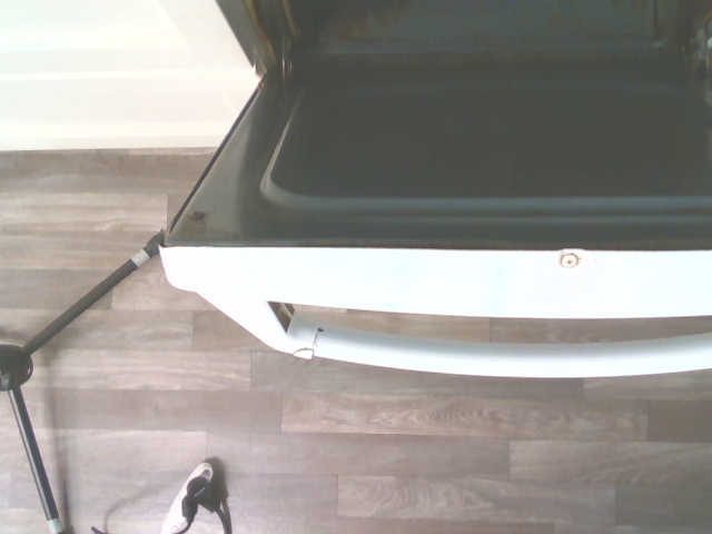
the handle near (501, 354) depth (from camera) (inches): 17.6
